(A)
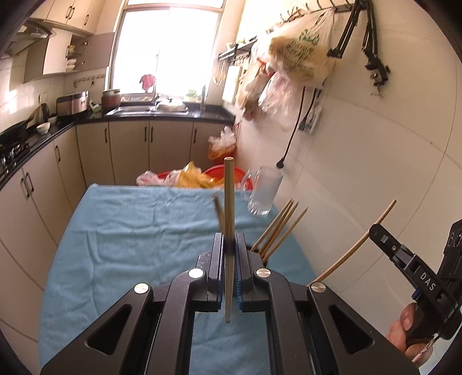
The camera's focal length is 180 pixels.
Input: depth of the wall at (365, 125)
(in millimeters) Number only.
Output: 369
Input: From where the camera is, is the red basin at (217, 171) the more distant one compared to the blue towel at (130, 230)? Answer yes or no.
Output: Yes.
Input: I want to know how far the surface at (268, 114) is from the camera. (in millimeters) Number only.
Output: 673
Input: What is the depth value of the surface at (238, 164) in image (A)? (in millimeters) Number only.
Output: 1317
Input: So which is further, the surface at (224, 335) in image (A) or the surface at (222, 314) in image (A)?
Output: surface at (222, 314) in image (A)
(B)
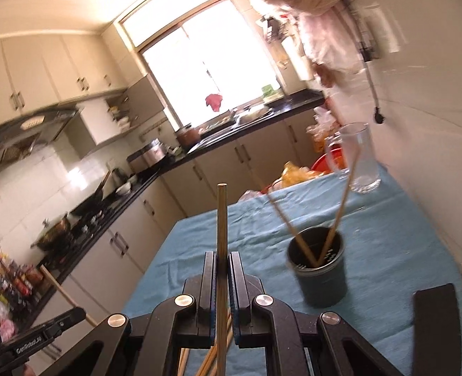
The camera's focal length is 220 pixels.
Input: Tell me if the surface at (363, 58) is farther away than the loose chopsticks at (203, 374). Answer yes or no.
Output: Yes.
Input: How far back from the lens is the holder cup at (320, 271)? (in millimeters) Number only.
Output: 229
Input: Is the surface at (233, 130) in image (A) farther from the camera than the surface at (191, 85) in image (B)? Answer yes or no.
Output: No.
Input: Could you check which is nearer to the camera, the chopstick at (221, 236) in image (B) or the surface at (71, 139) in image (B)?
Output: chopstick at (221, 236) in image (B)
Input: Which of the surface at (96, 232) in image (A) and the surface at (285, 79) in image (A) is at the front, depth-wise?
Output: surface at (96, 232) in image (A)
